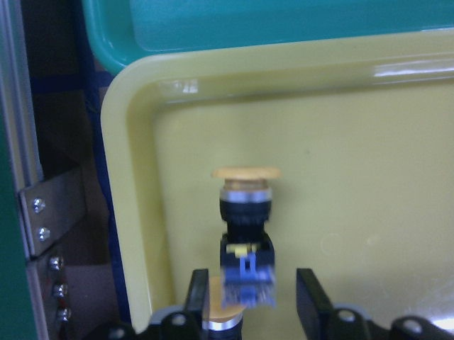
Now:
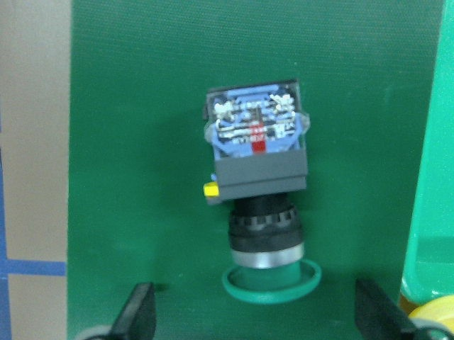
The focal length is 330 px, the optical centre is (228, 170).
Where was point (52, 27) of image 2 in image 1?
out of view
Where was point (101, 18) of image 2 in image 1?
out of view
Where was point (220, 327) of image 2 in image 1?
out of view
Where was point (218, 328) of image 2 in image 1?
out of view
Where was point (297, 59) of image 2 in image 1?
out of view
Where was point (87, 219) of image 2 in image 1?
out of view
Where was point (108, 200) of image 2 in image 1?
out of view
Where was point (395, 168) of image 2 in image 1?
out of view
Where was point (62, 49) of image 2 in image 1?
out of view
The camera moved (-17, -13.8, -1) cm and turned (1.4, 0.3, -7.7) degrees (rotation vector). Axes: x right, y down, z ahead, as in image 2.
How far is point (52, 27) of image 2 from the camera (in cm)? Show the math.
Match in image 1: out of view, so can't triangulate
Estimated depth ≈ 20.0 cm
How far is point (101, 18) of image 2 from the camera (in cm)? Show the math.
Match in image 1: out of view, so can't triangulate
Estimated depth ≈ 12.9 cm
